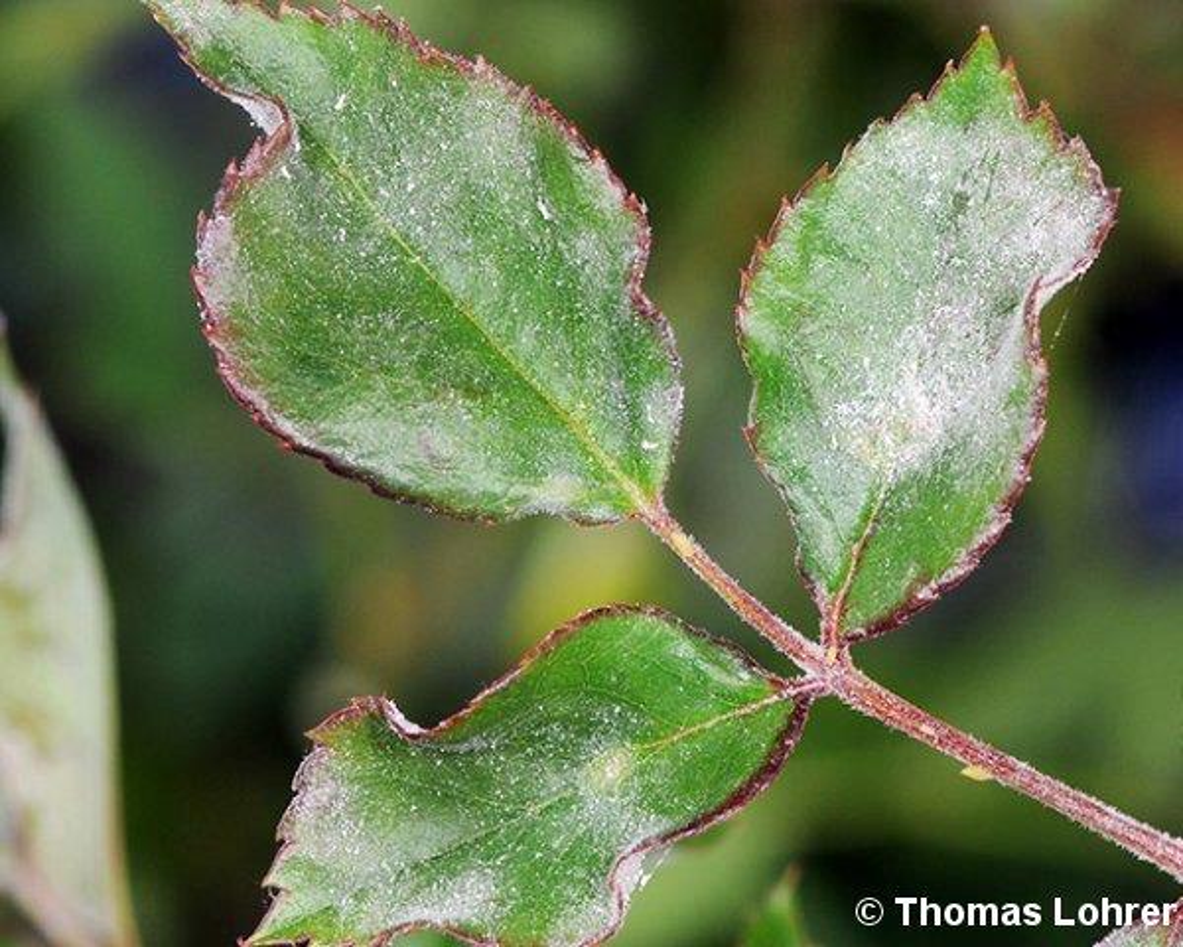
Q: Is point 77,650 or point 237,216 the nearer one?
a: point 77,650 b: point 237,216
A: b
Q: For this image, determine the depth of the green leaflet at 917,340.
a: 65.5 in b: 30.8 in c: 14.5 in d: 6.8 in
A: d
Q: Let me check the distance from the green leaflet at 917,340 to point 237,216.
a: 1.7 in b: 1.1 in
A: a
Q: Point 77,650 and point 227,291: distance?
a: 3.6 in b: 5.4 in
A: a
